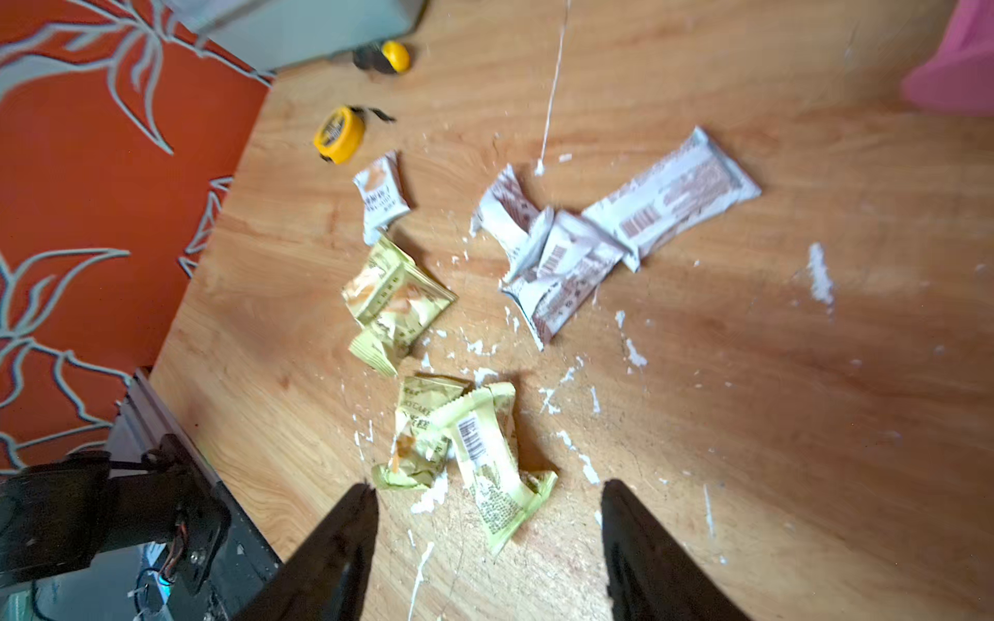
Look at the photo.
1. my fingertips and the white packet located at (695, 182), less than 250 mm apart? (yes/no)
yes
